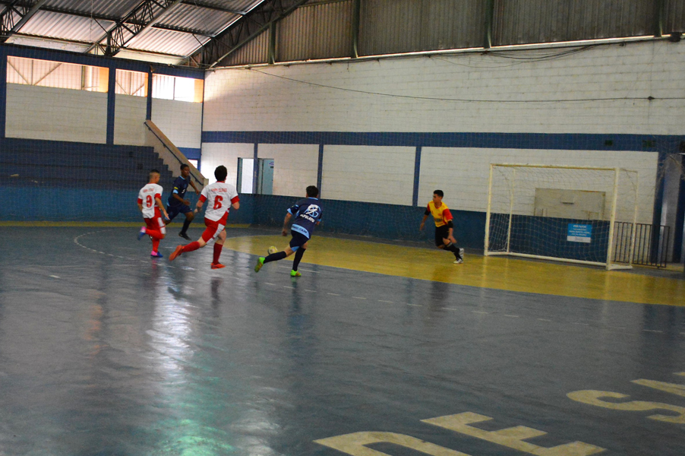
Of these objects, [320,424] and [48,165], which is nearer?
[320,424]

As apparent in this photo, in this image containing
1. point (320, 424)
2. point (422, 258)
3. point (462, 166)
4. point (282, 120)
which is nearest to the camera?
point (320, 424)

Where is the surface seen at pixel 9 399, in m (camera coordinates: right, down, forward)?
(-2.62, 1.35, 5.71)

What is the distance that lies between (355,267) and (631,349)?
8714 millimetres

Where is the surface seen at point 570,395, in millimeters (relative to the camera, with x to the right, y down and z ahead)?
(2128, 1561, 6762)

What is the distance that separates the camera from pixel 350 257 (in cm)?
1959

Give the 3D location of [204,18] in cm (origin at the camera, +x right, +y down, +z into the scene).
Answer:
(-608, -923, 3198)

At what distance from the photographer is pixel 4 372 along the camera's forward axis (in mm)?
6465

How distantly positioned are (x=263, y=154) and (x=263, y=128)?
1.15 m

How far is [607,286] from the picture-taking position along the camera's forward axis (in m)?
16.1

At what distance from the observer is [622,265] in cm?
2006

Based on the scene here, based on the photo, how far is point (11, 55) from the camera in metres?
30.0

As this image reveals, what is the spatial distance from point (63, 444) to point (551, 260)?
62.2ft

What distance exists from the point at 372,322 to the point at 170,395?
14.3 ft

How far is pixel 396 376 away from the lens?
7121mm

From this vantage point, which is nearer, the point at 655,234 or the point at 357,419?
the point at 357,419

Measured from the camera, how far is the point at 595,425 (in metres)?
5.84

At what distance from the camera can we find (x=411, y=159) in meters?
26.7

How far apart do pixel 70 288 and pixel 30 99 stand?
22209 mm

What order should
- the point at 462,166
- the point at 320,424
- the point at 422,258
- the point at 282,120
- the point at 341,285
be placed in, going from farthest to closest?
the point at 282,120
the point at 462,166
the point at 422,258
the point at 341,285
the point at 320,424

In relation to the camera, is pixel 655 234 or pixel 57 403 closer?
pixel 57 403

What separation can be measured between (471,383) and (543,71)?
59.6 ft

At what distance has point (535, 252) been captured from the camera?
23.2 meters
